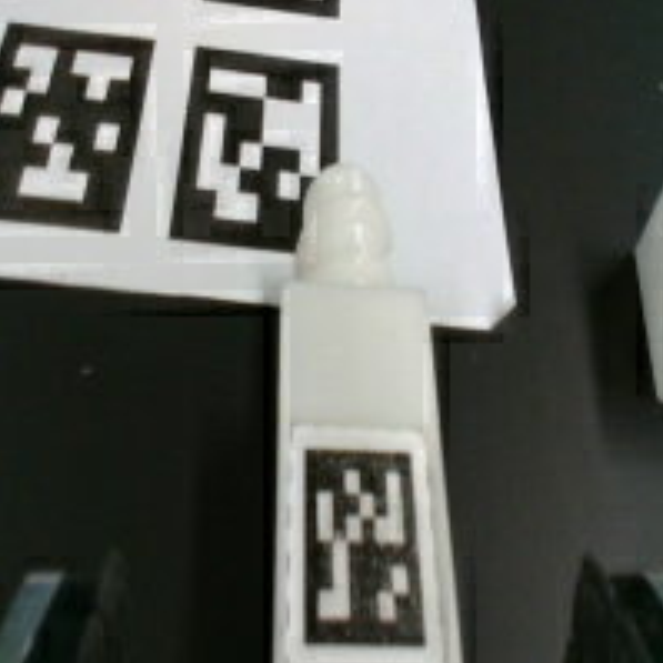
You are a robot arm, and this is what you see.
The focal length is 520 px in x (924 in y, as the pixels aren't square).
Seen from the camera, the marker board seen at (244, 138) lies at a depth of 16.0 cm.
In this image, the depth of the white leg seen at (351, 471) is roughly 9.4 cm.
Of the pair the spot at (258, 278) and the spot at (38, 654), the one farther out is the spot at (258, 278).
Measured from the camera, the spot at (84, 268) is 13.9 cm away.
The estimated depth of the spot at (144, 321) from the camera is 13.5 cm.
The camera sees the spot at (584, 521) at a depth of 12.7 cm.
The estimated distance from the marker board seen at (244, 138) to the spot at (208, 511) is 7.0 cm.
